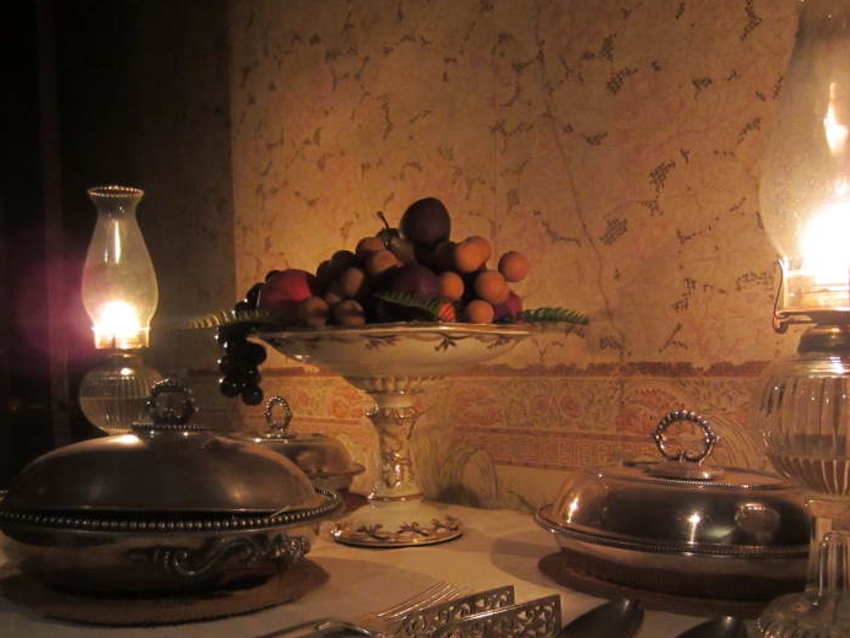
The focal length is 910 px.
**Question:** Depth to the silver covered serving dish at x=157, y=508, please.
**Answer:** 0.596 meters

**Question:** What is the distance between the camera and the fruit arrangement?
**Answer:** 0.793 meters

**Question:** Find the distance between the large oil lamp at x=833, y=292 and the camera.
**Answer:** 0.561 meters

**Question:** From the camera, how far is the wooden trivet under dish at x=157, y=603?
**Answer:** 0.626 meters

